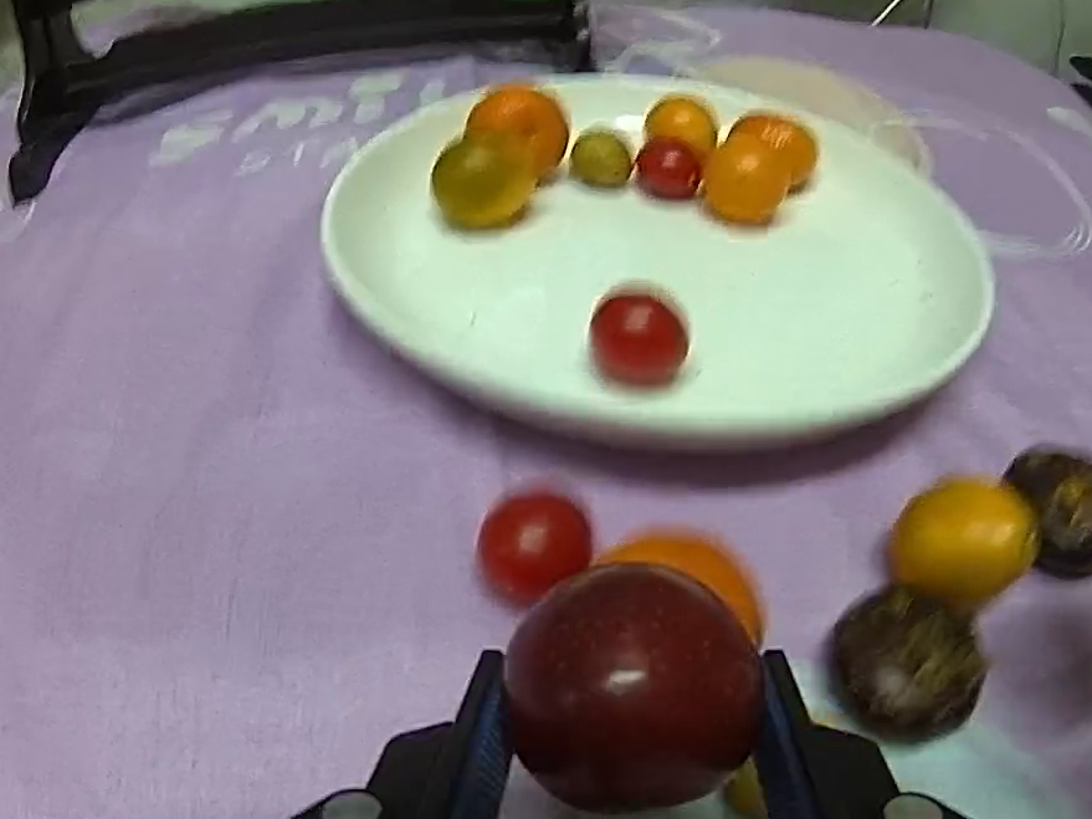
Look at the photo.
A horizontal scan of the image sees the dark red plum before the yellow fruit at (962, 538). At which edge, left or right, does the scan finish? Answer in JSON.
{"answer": "right"}
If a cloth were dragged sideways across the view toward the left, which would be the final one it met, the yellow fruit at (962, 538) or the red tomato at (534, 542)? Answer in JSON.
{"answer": "the red tomato"}
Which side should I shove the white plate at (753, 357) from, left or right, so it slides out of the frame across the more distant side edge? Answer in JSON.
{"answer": "right"}
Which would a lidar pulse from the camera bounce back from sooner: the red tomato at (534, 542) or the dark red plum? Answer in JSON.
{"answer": "the dark red plum"}
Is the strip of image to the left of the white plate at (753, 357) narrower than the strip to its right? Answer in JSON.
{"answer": "no"}
